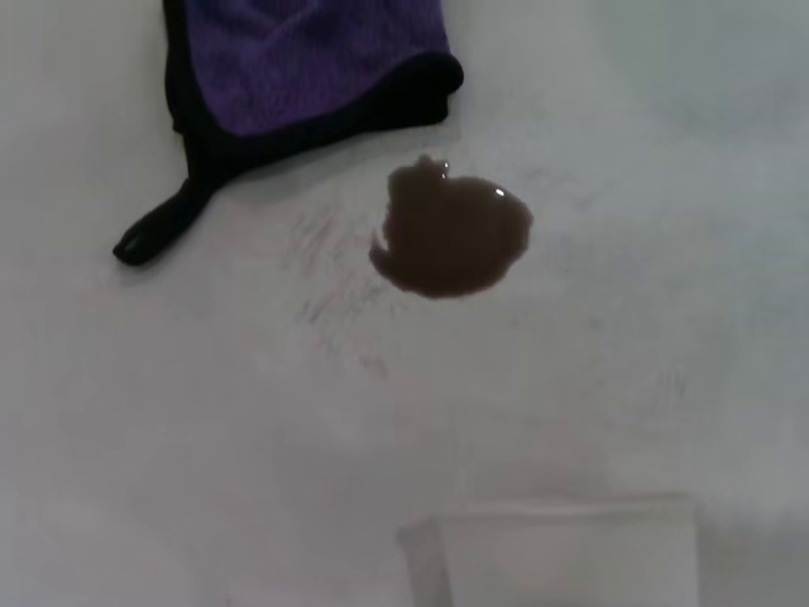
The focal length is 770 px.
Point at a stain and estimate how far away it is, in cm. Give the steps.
Pixel: (456, 233)
Edge pixels: (433, 297), (469, 177)
Span in the image = sqrt((469 - 433)^2 + (297 - 177)^2) = 125 px
Real span ≈ 5.3 cm
Depth = focal length * real span / span in the image = 770 * 5.3 / 125 = 32.6 cm
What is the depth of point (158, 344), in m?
0.31
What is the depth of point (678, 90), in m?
0.31
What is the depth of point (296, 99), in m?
0.31
